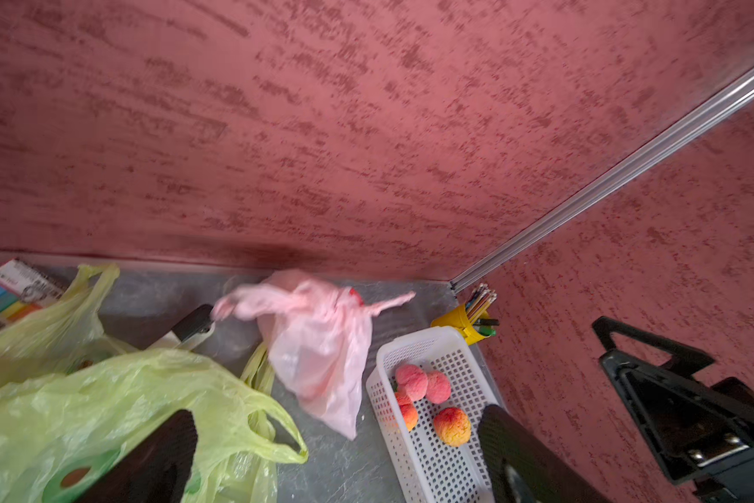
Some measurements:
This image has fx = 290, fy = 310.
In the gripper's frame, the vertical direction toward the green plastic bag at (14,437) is down.
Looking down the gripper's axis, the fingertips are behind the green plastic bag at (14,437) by 0.10m.
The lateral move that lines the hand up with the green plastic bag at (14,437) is 0.29m to the left.
